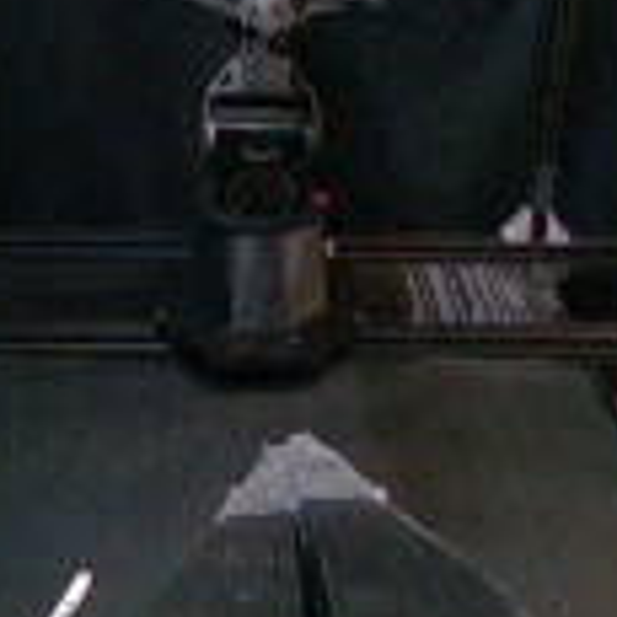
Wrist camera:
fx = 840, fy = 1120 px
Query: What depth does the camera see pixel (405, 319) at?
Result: 85.6 centimeters
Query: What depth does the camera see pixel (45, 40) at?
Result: 91.1 centimeters
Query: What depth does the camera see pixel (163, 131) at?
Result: 94.3 centimeters
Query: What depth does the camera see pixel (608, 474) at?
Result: 68.2 centimeters
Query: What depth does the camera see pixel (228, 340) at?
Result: 76.7 centimeters
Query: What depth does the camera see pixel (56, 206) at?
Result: 97.1 centimeters
